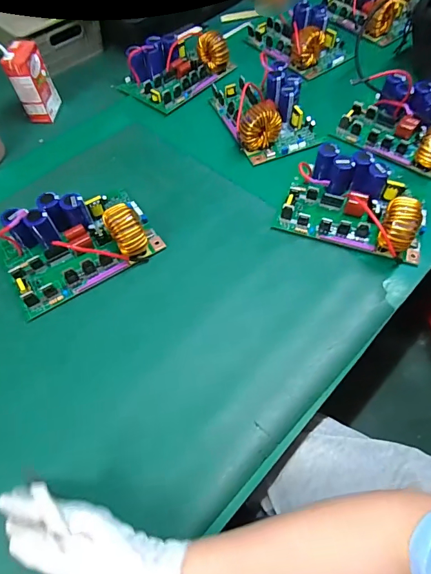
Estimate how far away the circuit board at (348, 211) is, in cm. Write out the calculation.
Opposite edges: (290, 185), (426, 221)
True size: about 19.2 cm
Size in the image = sqrt((426 - 290)^2 + (221 - 185)^2) = 141 px
Focal length: about 370 px
Distance from the camera = focal length * true size / size in the image = 370 * 19.2 / 141 = 50.4 cm
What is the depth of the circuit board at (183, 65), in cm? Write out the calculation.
Opposite edges: (125, 95), (218, 33)
True size: about 21.0 cm
Size in the image = sqrt((218 - 125)^2 + (95 - 33)^2) = 112 px
Distance from the camera = focal length * true size / size in the image = 370 * 21.0 / 112 = 69.4 cm
